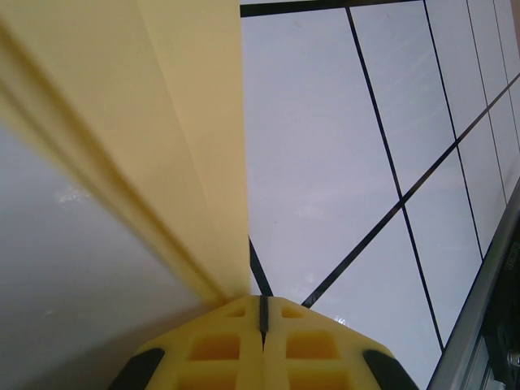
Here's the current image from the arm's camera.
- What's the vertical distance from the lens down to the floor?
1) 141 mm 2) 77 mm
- 2)
